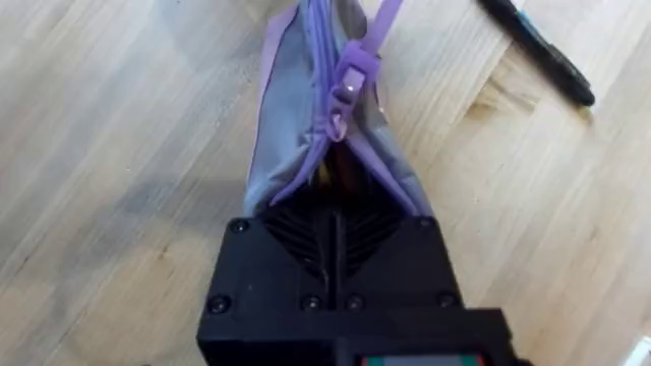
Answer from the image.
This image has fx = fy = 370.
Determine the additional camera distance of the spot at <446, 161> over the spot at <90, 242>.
0.044 metres
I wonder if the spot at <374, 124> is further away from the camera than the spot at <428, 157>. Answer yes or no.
No
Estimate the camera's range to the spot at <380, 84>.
0.267 metres
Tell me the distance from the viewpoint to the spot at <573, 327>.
0.299 metres
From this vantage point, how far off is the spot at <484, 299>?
0.284 metres
